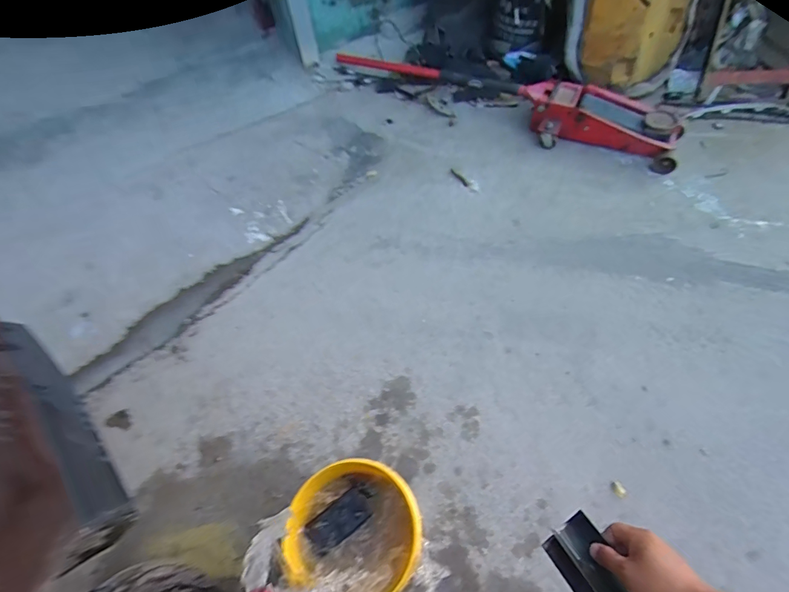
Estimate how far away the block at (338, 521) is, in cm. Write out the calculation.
Edges: (310, 543), (371, 495)
True size: about 16.2 cm
Apparent size = sqrt((371 - 310)^2 + (543 - 495)^2) = 78 px
Focal length: about 400 px
Distance from the camera = focal length * true size / apparent size = 400 * 16.2 / 78 = 83.1 cm
